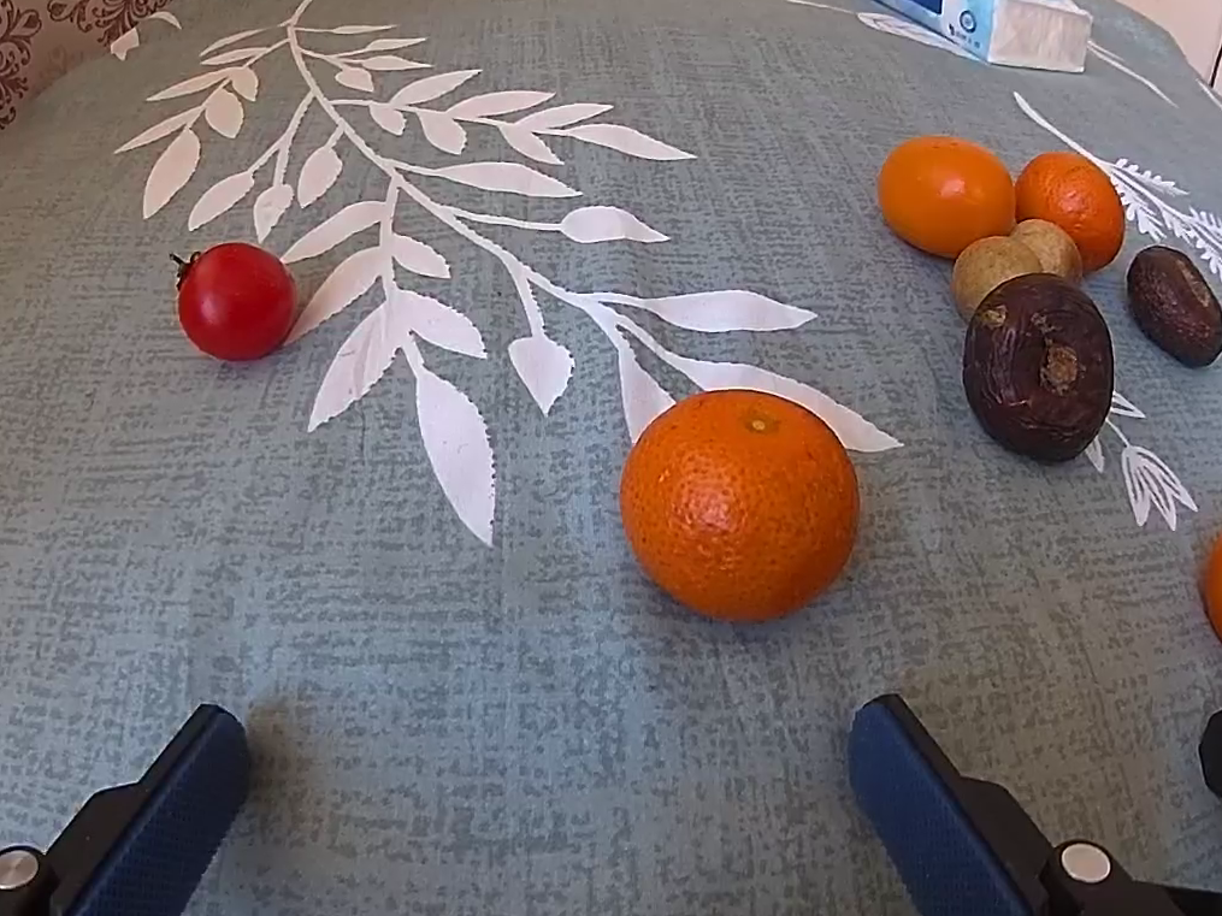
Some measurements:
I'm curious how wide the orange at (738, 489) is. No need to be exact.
About 4 centimeters.
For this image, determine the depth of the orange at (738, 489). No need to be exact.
About 11 centimeters.
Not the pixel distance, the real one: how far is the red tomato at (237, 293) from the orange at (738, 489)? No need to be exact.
About 12 centimeters.
